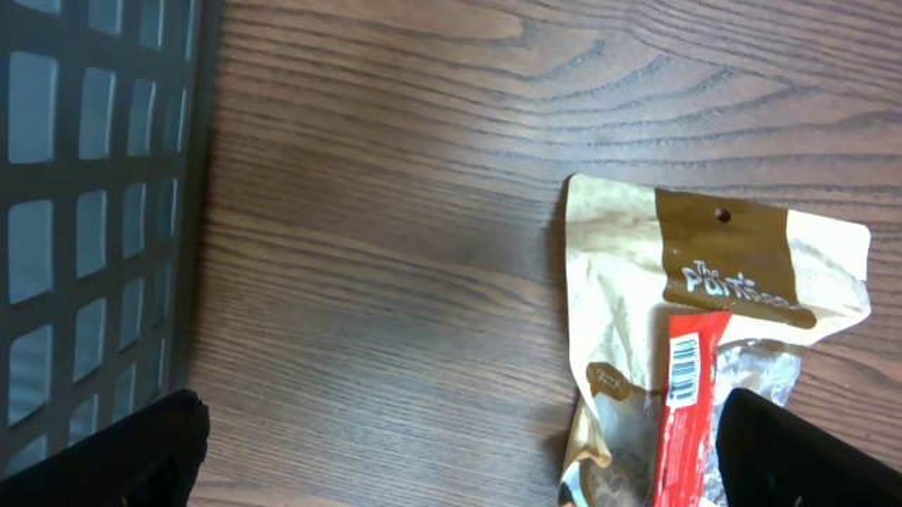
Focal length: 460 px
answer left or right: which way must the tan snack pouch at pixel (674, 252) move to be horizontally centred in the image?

left

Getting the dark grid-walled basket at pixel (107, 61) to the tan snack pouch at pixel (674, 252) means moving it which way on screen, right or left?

right

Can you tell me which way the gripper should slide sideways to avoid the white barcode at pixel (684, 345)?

left

